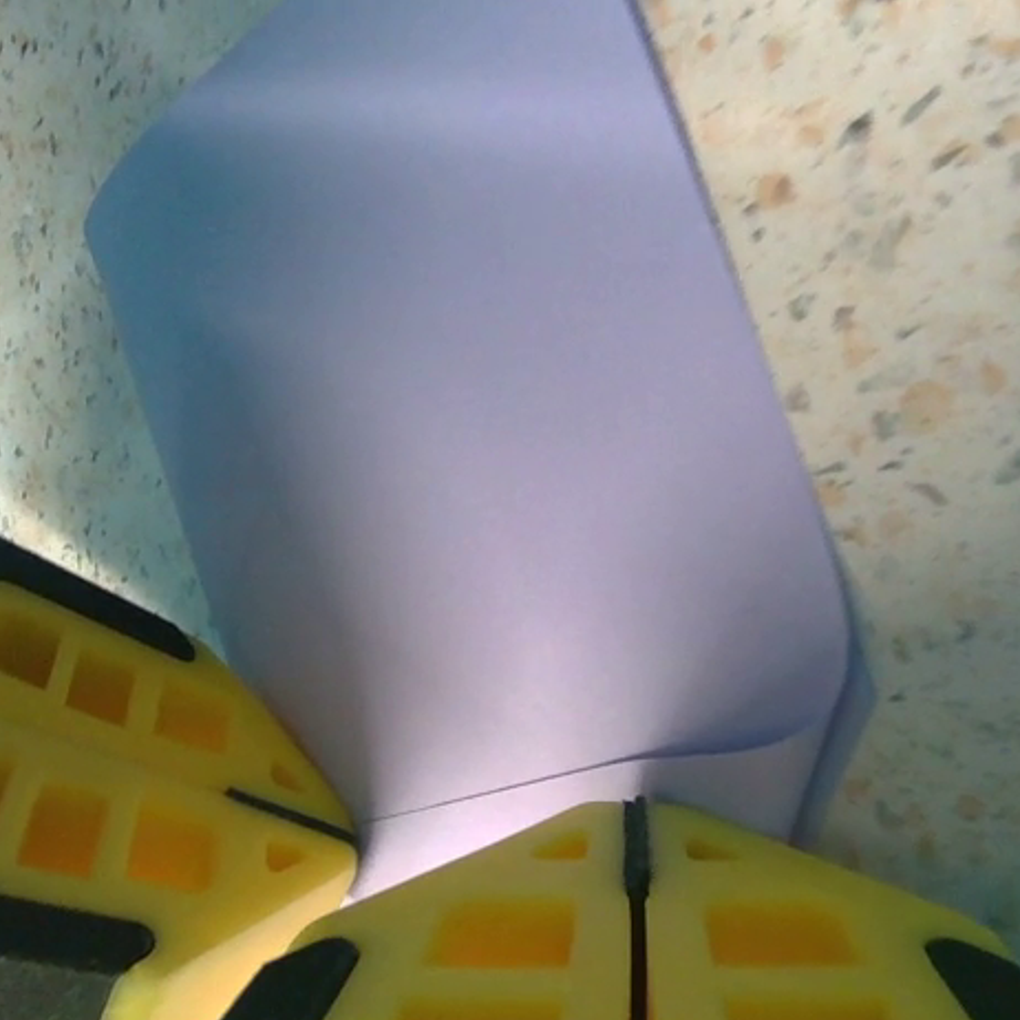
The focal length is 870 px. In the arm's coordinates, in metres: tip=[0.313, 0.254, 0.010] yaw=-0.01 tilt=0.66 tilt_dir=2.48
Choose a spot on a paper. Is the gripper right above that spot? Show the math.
Paper: pixel (486, 475)
Spot straight below the gripper: (651, 839)
Gap right in the picture: about -0.021 m
Gap up in the picture: about 0.040 m
Picture right, in the arm's axes = (cos(yaw), sin(yaw)) = (cos(-0.01), sin(-0.01)) = (1.000, -0.010)
Picture up, in the arm's axes = (-sin(yaw), cos(yaw)) = (0.010, 1.000)
Move = gap right * picture right + gap up * picture up = -0.021 * (1.000, -0.010) + 0.040 * (0.010, 1.000) = (-0.021, 0.040) m
New position = tip + move = (0.313, 0.254) + (-0.021, 0.040) = (0.292, 0.294) m
Length of the move = sqrt((-0.021)^2 + 0.040^2) = 0.045 m
Lined up (within 0.02 m)? 0.045 >= 0.02, so no
